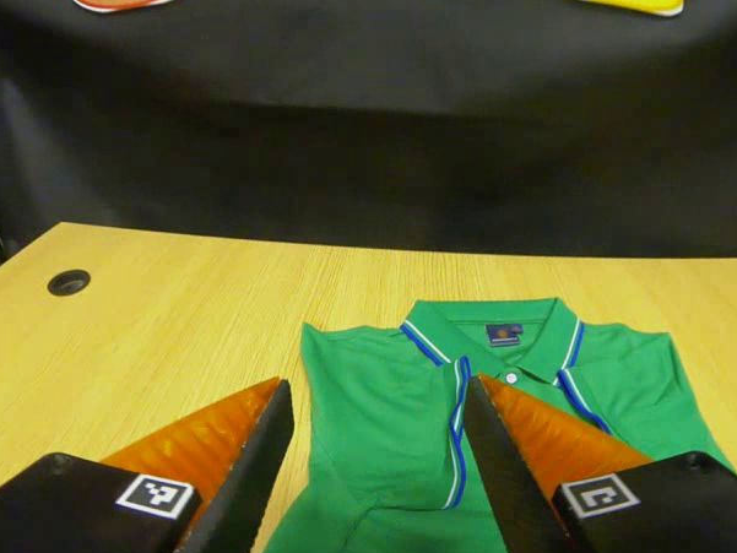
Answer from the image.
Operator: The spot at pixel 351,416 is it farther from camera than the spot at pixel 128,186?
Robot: no
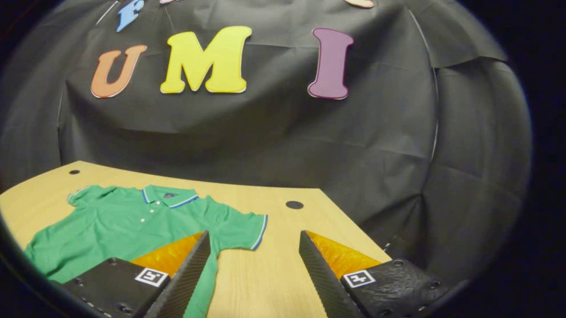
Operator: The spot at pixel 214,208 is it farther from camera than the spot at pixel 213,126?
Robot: no
